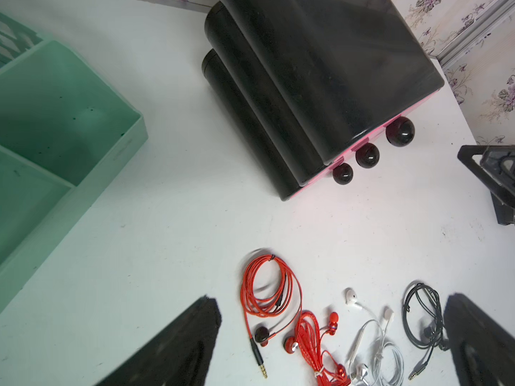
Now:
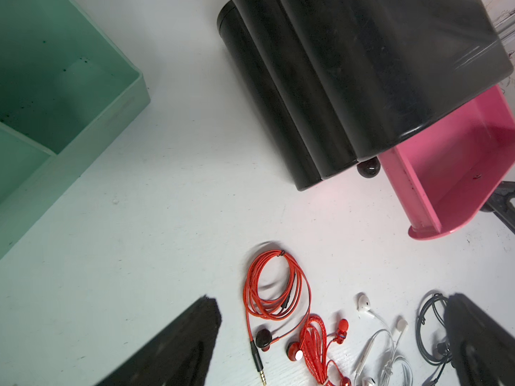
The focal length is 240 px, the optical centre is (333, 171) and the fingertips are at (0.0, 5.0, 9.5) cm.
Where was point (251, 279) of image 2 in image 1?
[247, 282]
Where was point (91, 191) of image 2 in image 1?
[102, 217]
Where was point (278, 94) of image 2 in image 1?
[258, 121]
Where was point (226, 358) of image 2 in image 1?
[228, 356]
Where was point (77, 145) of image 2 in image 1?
[91, 177]
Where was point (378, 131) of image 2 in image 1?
[335, 138]
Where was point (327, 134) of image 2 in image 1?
[301, 148]
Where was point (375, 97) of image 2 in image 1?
[329, 113]
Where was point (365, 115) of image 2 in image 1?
[324, 127]
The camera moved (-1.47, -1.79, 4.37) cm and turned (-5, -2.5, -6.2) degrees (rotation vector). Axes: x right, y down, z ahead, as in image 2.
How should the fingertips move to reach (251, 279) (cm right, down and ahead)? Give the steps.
In image 1: (247, 282)
Lens distortion: small
Corrected for the turn = (247, 282) rotated by (5, 2.5, 6.2) degrees = (252, 247)
Disparity in y = 247 - 279 = -32 px
Pixels from centre = 247 - 171 = 76 px
Depth = (focal length * move down - pixels from centre * move ahead) / disparity = (240 * (-1.79) - 76 * 4.37) / (-32) = (-429.6 - 332.12) / (-32) = -761.72 / (-32) = 23.8 cm
Right of the camera ~ -8.1 cm
Down from the camera ~ 10.1 cm
From the fingertips = (right, down, depth) - fingertips = (-8.1, 10.1, 23.8) - (0.0, 5.0, 9.5) = (-8.1, 5.1, 14.3) cm
If I closed now, would that point be between the fingertips? no
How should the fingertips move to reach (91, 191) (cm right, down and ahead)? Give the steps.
In image 1: (102, 217)
Lens distortion: small
Corrected for the turn = (102, 217) rotated by (5, 2.5, 6.2) degrees = (121, 171)
Disparity in x = 121 - 91 = 30 px
Pixels from centre = 121 - 333 = -212 px
Depth = (focal length * move right - pixels from centre * move ahead) / disparity = (240 * (-1.47) - (-212) * 4.37) / 30 = (-352.8 - (-926.44)) / 30 = 573.64 / 30 = 19.1 cm
Right of the camera = (x - centre x) * depth / focal length = (91 - 333) * 19.1 / 240 = -19.3 cm
Down from the camera = (y - centre y) * depth / focal length = (191 - 171) * 19.1 / 240 = 1.6 cm
From the fingertips = (right, down, depth) - fingertips = (-19.3, 1.6, 19.1) - (0.0, 5.0, 9.5) = (-19.3, -3.4, 9.6) cm
If I closed now, would that point be between the fingertips? no
